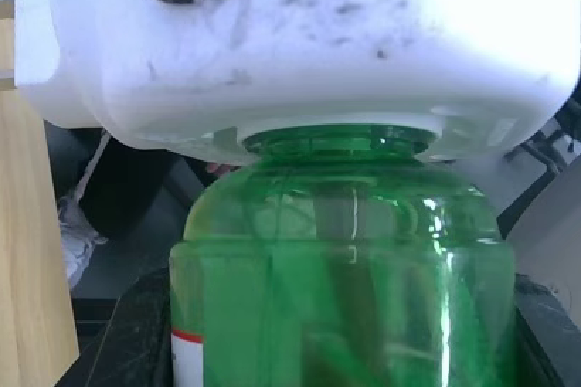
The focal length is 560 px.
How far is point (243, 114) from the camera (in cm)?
6.1
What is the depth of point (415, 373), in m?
0.062
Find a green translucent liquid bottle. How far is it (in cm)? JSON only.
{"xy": [342, 271], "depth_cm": 6.1}
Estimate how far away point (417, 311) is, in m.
0.062
